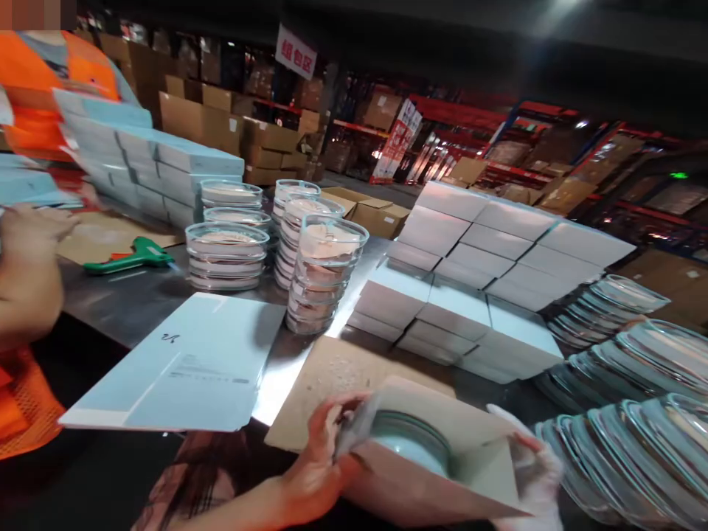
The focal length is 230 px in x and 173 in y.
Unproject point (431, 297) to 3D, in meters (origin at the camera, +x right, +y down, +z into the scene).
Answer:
(0.168, 0.090, 0.501)

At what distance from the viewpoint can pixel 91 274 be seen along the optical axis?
55.0 cm

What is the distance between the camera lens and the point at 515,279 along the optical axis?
0.56m

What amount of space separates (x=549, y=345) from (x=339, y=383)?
16.87 inches

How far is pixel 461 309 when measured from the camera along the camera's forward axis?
48.6 cm

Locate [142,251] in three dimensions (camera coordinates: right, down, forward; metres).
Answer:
(-0.567, -0.051, 0.639)

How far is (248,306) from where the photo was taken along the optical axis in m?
0.53

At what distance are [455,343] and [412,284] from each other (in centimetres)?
19.4

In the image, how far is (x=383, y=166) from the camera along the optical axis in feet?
24.88

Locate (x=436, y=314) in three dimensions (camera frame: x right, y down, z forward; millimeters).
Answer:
(173, 138, 488)

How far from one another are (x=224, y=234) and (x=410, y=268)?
47.2cm

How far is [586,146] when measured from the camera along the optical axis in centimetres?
544.1

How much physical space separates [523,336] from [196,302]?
2.232 feet

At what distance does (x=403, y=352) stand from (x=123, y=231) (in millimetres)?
924

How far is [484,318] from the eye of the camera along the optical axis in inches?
18.79

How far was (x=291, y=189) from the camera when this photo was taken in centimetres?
66.2

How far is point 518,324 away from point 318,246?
470 mm

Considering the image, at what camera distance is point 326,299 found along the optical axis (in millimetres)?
504
